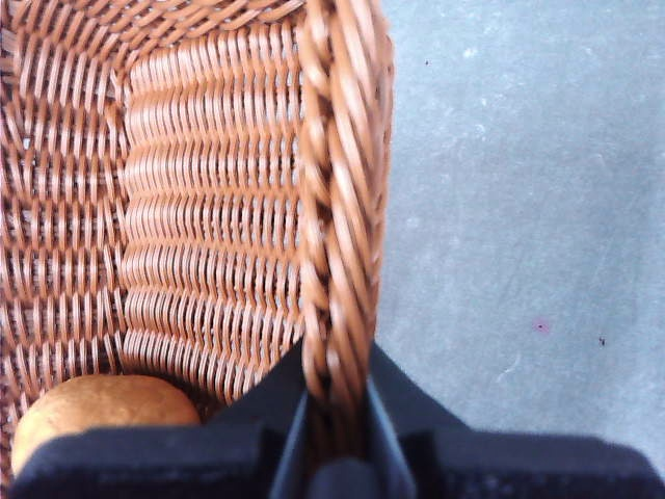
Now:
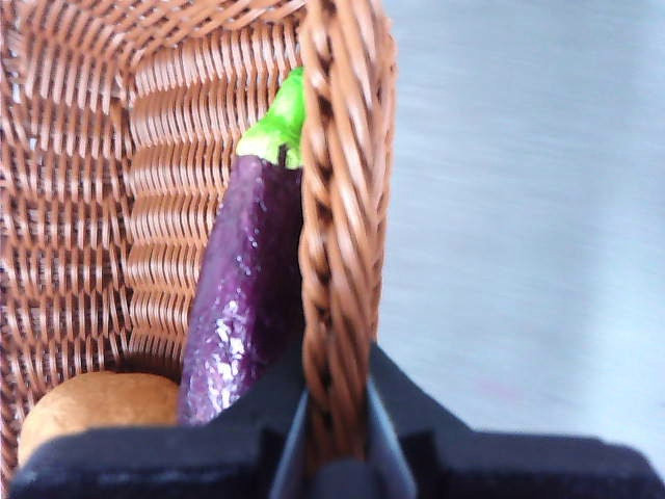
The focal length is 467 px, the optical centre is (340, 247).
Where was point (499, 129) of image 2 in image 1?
[558, 129]
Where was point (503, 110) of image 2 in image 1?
[563, 117]
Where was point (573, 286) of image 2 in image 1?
[605, 249]
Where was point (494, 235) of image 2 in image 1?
[543, 205]
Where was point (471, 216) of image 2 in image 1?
[526, 189]
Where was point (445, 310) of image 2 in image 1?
[493, 257]
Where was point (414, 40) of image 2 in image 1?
[496, 61]
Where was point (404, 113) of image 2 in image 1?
[480, 110]
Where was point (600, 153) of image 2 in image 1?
[638, 155]
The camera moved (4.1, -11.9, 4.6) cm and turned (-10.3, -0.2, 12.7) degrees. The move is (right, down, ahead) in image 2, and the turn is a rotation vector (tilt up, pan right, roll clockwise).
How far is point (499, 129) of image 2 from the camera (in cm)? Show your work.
Match in image 1: (558, 129)
Lens distortion: small
Without the rotation = (558, 129) rotated by (10.3, 0.2, -12.7) degrees = (533, -16)
Shift in y = -16 - 129 = -145 px
Pixels from centre = -16 - 247 = -263 px
Depth = (focal length · move down - pixels from centre · move ahead) / shift = (467 · (-11.9) - (-263) · 4.6) / (-145) = (-5557.3 - (-1209.8)) / (-145) = -4347.5 / (-145) = 30.0 cm
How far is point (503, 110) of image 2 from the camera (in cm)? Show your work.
Match in image 1: (563, 117)
Lens distortion: small
Without the rotation = (563, 117) rotated by (10.3, 0.2, -12.7) degrees = (536, -31)
Shift in y = -31 - 110 = -141 px
Pixels from centre = -31 - 247 = -278 px
Depth = (focal length · move down - pixels from centre · move ahead) / shift = (467 · (-11.9) - (-278) · 4.6) / (-141) = (-5557.3 - (-1278.8)) / (-141) = -4278.5 / (-141) = 30.3 cm
